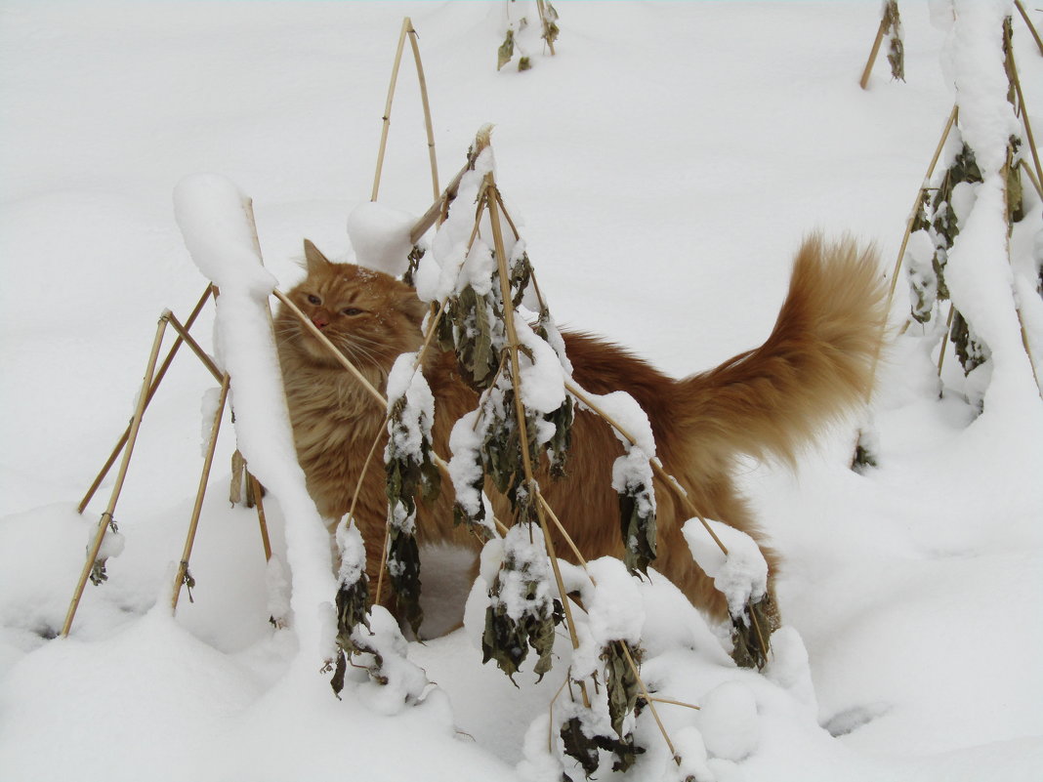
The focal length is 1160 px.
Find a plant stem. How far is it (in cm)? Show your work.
Position in the image: (118, 478)
Edges: (64, 635), (168, 309)
Apparent size = √((168 − 64)² + (635 − 309)²) = 342 px
Real size ≈ 34.6 cm
Distance from the camera = focal length × real size / apparent size = 1160 × 34.6 / 342 = 117.4 cm
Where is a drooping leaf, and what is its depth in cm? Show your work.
Position in the image: (521, 604)
Edges: (513, 679), (525, 525)
Apparent size = √((525 − 513)² + (679 − 525)²) = 154 px
Real size ≈ 13.5 cm
Distance from the camera = focal length × real size / apparent size = 1160 × 13.5 / 154 = 101.7 cm
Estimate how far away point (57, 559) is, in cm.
129.2
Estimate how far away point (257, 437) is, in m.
1.115
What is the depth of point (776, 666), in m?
1.152
